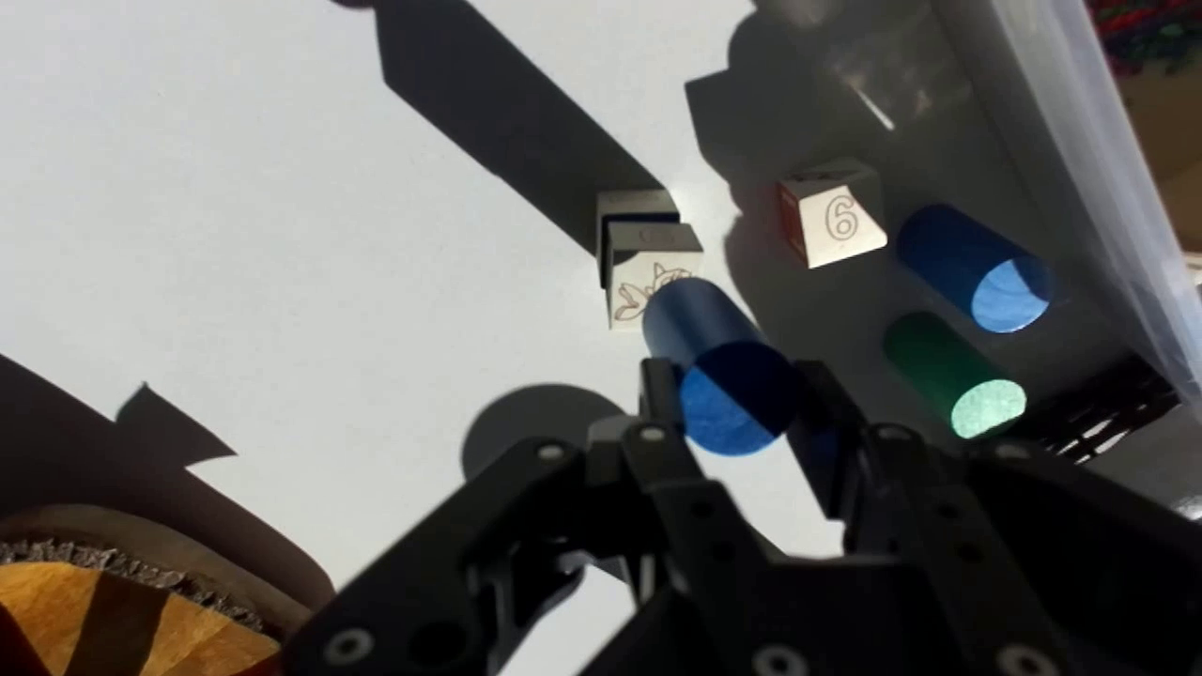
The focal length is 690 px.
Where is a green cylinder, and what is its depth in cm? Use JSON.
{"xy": [953, 376], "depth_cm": 26.7}
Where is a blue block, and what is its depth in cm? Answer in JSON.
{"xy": [695, 317], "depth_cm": 18.2}
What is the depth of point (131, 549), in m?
0.27
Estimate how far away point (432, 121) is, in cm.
25.6
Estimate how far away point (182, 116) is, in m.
0.25
